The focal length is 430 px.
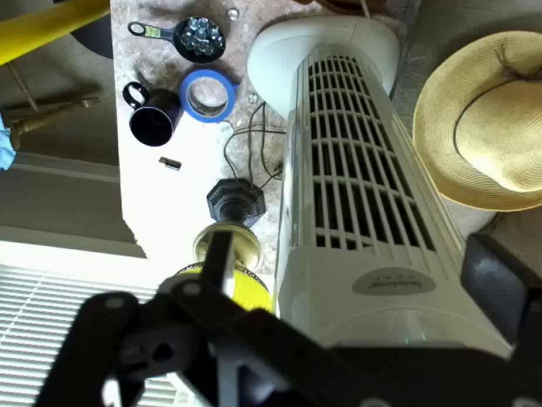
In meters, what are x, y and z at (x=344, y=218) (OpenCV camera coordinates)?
(0.045, 0.009, 0.263)

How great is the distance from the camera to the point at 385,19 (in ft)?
2.420

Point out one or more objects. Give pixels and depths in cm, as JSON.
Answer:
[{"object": "dark mug", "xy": [153, 118], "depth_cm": 76.6}]

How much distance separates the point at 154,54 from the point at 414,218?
63.6 cm

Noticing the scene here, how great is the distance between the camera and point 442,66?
65.2 centimetres

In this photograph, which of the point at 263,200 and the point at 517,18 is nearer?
the point at 517,18

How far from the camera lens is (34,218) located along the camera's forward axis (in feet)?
4.353

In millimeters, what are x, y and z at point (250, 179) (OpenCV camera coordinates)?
(-43, -51, 895)

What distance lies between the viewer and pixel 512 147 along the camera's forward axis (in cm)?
60.7

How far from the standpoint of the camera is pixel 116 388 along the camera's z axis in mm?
85

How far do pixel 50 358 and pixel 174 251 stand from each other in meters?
0.351

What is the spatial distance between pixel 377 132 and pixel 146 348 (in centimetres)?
30.5

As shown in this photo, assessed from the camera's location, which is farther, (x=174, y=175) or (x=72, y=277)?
(x=72, y=277)

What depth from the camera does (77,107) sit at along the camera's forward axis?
1.438 meters

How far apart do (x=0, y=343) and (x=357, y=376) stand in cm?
111.7

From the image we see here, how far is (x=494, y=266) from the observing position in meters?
0.140

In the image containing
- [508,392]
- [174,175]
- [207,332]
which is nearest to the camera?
[508,392]

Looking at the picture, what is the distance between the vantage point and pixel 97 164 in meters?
1.615
